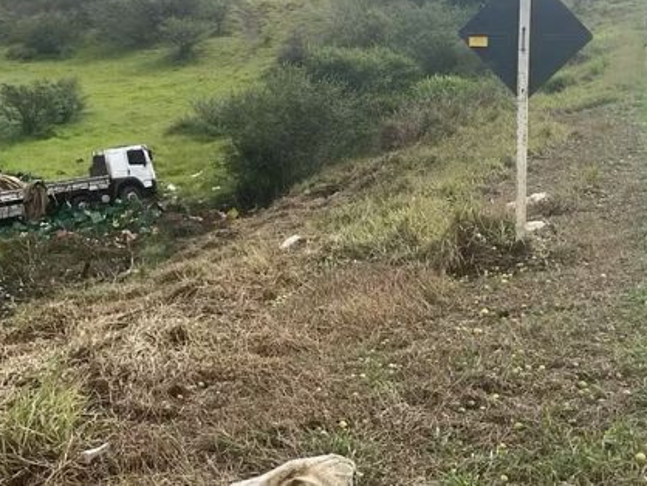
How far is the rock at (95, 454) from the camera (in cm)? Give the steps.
Opposite edges: (79, 461), (110, 445)
Physical size ≈ 17.7 cm
Size in pixels = √((110 - 79)² + (461 - 445)²) = 35 px
Focal length ≈ 880 px
Depth = focal length × physical size / size in pixels = 880 × 17.7 / 35 = 445.0 cm
